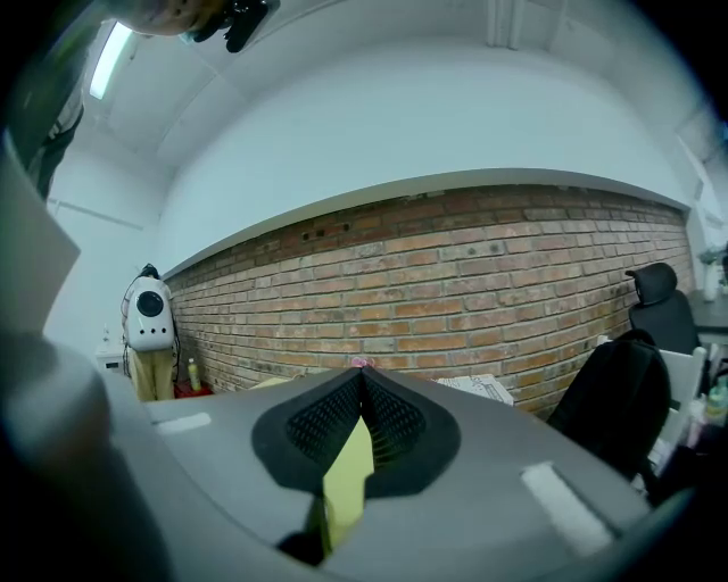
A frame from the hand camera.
How far back from the lens is the point at (261, 241)?
[A] 53.5 centimeters [B] 80.7 centimeters [C] 121.7 centimeters
B
distance camera the point at (493, 398)
[A] 69.9 centimeters [B] 14.6 centimeters [C] 31.9 centimeters
C
Let me know whether the brick wall at (455, 284) is farther from the camera than 100 centimeters.
[A] No [B] Yes
A
Looking at this photo, what's the depth of the point at (378, 191)?
[A] 53.2 centimeters [B] 97.4 centimeters
A
camera to the point at (334, 294) distance pls
[A] 474.8 centimeters [B] 126.7 centimeters [C] 245.3 centimeters [D] 65.5 centimeters
D
How far is the point at (371, 193) from where the picture was taken?
[A] 54.3 centimeters [B] 207.6 centimeters [C] 106.1 centimeters [D] 27.7 centimeters
A
Quick one: how much further out is the point at (443, 327) than the point at (358, 412)?
[A] 43.3 centimeters [B] 28.3 centimeters [C] 18.5 centimeters [D] 12.1 centimeters
A
Say how far the brick wall at (455, 284) is from the point at (334, 294).
[A] 210.2 centimeters [B] 43.6 centimeters [C] 95.7 centimeters
B
